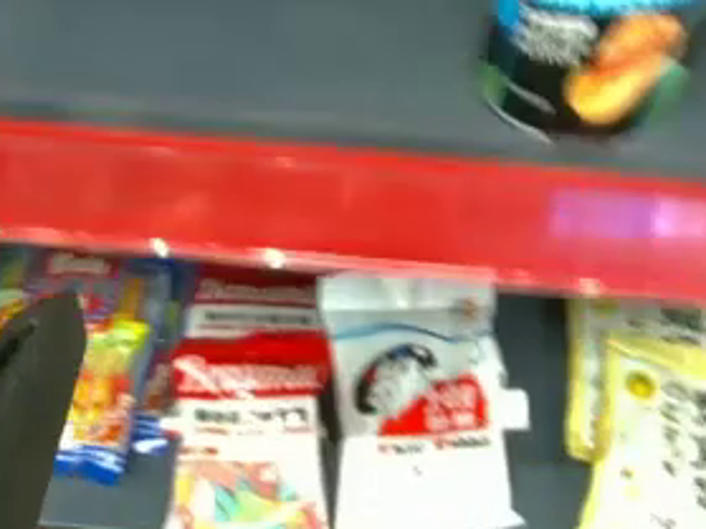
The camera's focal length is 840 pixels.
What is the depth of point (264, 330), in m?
0.672
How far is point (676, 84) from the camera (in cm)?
25.2
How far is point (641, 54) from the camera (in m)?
0.233
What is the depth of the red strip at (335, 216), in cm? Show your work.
Real span ≈ 3.9 cm
Edge pixels: (331, 267), (341, 149)
Span in pixels = √((341 − 331)² + (267 − 149)²) = 118 px
Depth = focal length × real span ÷ span in pixels = 840 × 3.9 ÷ 118 = 27.8 cm
